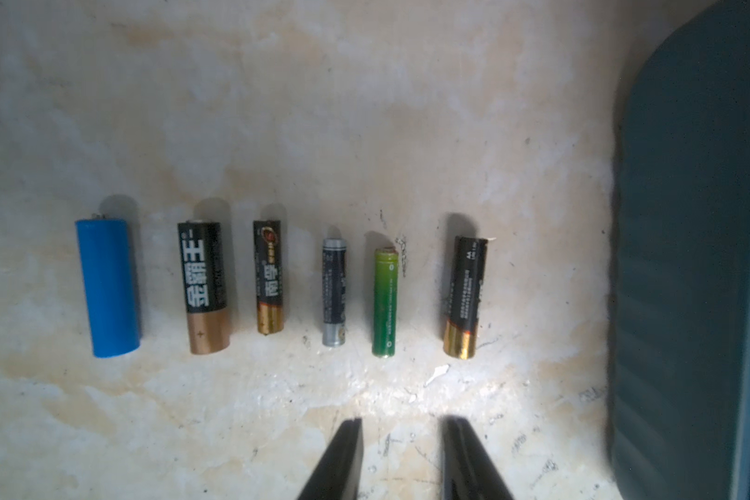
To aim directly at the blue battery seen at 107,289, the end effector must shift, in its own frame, up.
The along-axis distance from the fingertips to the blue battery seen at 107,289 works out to 3.6 cm.
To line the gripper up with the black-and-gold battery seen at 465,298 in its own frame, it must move 1.5 cm up.
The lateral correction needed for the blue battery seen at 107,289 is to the left.
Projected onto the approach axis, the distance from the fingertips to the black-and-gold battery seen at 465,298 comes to 4.6 cm.
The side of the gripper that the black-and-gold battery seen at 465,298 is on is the right.
